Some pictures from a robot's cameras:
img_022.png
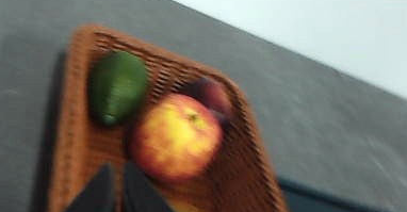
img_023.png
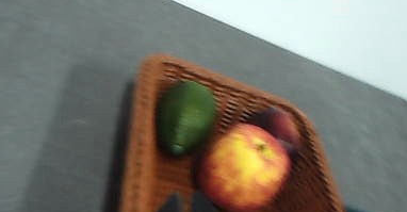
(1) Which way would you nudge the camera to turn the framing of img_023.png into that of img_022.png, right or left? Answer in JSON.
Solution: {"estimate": "right"}
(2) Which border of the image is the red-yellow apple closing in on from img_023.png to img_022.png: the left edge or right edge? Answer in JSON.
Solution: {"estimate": "left edge"}
